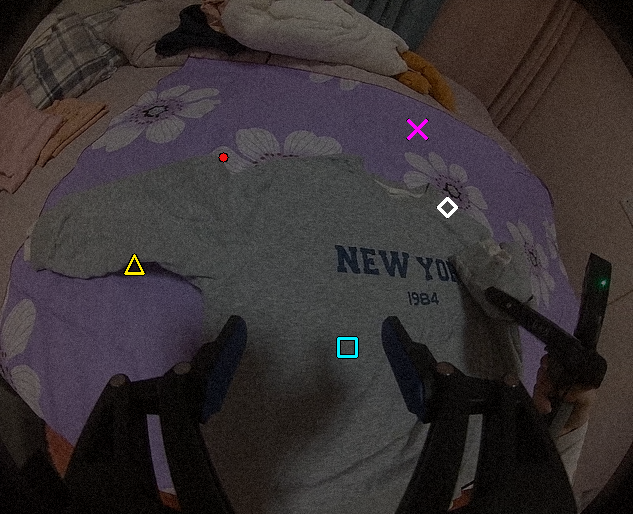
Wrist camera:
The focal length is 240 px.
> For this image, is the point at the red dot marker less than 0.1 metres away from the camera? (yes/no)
No
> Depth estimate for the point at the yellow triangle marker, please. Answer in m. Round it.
Close to 0.18 metres.
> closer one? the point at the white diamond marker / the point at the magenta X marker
The point at the white diamond marker, I think.
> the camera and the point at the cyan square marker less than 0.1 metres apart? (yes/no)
No
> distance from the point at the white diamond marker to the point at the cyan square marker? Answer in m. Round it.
~0.30 metres
